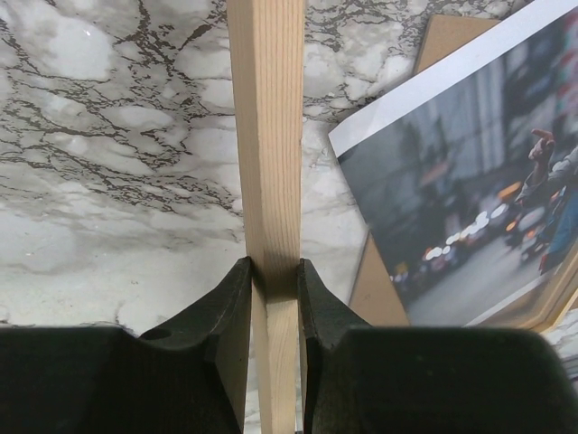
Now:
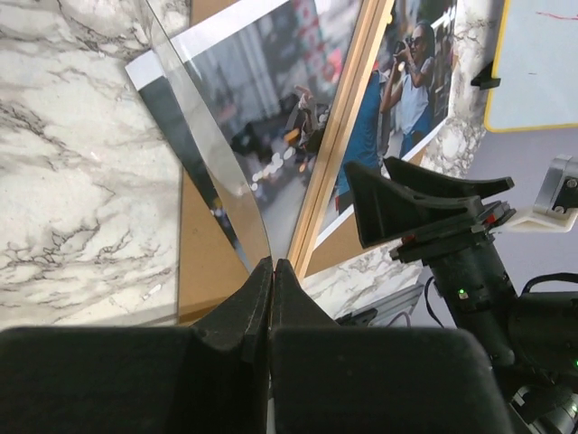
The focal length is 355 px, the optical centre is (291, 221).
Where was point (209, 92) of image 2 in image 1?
[420, 151]
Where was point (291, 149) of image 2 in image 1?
[503, 206]
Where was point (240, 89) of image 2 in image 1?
[459, 142]
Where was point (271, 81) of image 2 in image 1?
[502, 129]
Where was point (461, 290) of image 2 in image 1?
out of view
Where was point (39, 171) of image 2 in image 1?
[223, 243]
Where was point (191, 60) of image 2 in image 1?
[407, 114]
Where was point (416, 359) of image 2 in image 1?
on the gripper
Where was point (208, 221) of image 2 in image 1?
[384, 287]
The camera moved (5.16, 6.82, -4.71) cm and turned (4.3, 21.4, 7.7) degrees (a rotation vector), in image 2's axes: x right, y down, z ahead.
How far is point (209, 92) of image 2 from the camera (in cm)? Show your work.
Same point in image 1: (420, 151)
Lens distortion: small
With the camera's turn undone = (420, 151) rotated by (-4.3, -21.4, -7.7) degrees = (274, 175)
Shift in y = 175 - 92 = 83 px
Pixels from centre = 175 - 221 = -46 px
Depth = (focal length * move down - pixels from centre * move ahead) / shift = (355 * 6.82 - (-46) * (-4.71)) / 83 = (2421.1 - 216.66) / 83 = 2204.44 / 83 = 26.6 cm
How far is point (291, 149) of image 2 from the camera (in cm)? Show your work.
Same point in image 1: (503, 206)
Lens distortion: small
With the camera's turn undone = (503, 206) rotated by (-4.3, -21.4, -7.7) degrees = (348, 217)
Shift in y = 217 - 149 = 68 px
Pixels from centre = 217 - 221 = -4 px
Depth = (focal length * move down - pixels from centre * move ahead) / shift = (355 * 6.82 - (-4) * (-4.71)) / 68 = (2421.1 - 18.84) / 68 = 2402.26 / 68 = 35.3 cm
